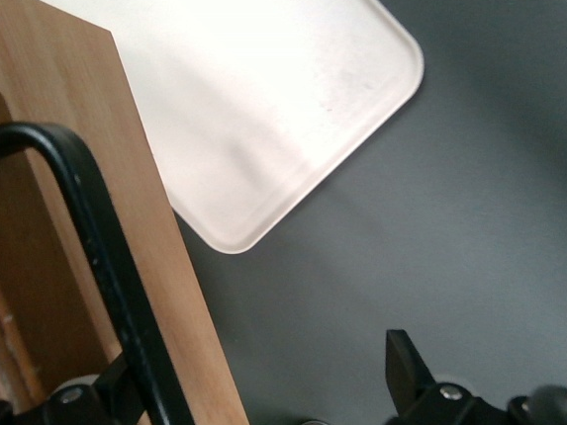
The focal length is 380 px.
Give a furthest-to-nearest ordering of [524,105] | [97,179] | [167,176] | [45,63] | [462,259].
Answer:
[167,176] → [462,259] → [524,105] → [45,63] → [97,179]

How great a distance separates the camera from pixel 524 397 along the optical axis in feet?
0.297

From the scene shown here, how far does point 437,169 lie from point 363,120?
8.2 cm

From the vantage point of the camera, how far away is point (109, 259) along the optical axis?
0.350ft

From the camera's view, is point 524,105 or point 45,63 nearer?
point 45,63

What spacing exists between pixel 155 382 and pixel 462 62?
0.335 m

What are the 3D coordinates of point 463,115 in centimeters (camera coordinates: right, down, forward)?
(15.9, -8.6, 33.0)

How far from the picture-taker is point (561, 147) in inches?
12.58

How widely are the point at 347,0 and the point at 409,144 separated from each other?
13.8cm

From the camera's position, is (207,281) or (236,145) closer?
(236,145)

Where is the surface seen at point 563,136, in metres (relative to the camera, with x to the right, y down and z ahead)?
(0.241, -0.065, 0.317)

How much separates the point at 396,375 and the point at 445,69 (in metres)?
0.292

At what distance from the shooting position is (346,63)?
0.341 m

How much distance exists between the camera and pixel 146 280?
0.175m

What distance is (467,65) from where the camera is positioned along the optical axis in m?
0.321

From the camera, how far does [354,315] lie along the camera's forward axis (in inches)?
15.42

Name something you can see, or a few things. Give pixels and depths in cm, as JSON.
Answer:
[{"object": "black handle", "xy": [106, 266], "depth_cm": 10.6}]

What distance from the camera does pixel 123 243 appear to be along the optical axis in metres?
0.113
